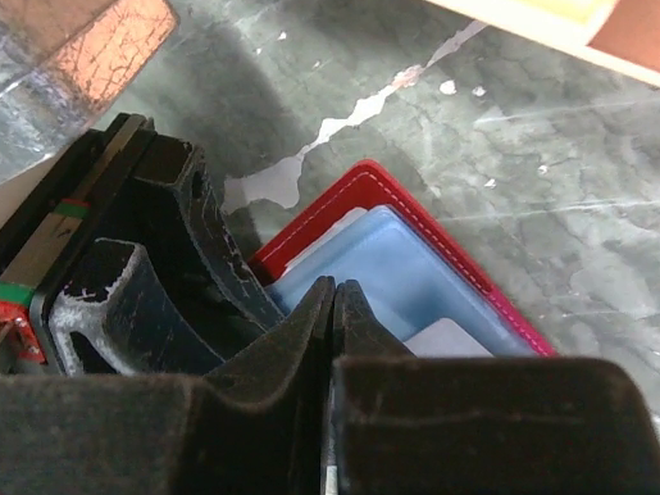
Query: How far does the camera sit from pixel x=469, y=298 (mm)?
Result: Maybe 152 millimetres.
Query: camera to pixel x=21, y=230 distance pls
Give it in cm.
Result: About 10.6 centimetres.
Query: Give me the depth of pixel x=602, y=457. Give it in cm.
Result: 3.0 centimetres.
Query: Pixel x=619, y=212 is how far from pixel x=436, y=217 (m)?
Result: About 0.052 metres apart.
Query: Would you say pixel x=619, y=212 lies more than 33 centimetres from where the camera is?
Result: no
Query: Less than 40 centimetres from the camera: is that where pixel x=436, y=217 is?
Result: yes
